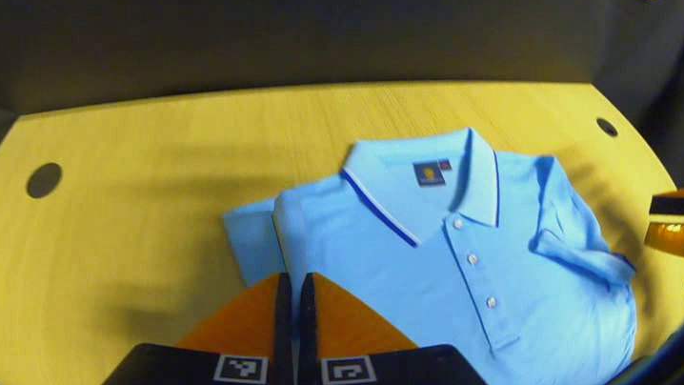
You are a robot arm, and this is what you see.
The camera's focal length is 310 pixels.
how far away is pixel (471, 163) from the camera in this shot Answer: approximately 29.8 cm
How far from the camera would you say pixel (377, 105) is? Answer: approximately 35.2 cm
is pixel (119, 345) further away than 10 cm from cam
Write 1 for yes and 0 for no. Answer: 1
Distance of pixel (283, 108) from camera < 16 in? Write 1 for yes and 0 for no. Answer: 1
